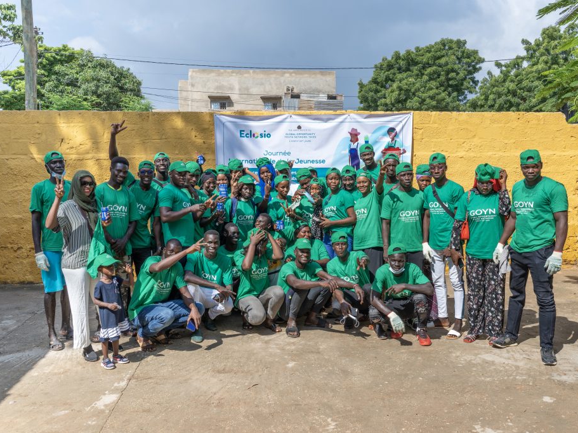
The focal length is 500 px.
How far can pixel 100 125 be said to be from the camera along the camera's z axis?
314 inches

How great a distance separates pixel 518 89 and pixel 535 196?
74.8 feet

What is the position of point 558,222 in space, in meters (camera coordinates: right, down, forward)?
(2.42, 0.06, 4.52)

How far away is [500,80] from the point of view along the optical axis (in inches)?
1054

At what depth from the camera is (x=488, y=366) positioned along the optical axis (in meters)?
4.48

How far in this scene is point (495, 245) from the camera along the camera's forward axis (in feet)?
16.4

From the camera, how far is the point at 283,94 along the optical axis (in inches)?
1181

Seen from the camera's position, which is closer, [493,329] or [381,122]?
[493,329]

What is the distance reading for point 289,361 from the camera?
468 centimetres

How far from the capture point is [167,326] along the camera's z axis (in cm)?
498

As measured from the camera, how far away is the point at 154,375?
439 centimetres

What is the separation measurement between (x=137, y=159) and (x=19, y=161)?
5.89 ft

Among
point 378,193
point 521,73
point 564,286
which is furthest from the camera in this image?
point 521,73

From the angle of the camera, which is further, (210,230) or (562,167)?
(562,167)

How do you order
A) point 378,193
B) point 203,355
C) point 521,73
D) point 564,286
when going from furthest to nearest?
point 521,73 → point 564,286 → point 378,193 → point 203,355

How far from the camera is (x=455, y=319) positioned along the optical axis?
5502mm

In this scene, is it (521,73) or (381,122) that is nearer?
(381,122)

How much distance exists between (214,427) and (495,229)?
129 inches

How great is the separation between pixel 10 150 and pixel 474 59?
33.0 m

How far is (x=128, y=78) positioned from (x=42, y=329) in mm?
28759

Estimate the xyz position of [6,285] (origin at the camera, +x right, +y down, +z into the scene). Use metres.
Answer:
(-4.42, 1.08, 7.90)

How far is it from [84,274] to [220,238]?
171 cm

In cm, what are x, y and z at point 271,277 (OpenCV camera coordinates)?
(-21, 71, 584)
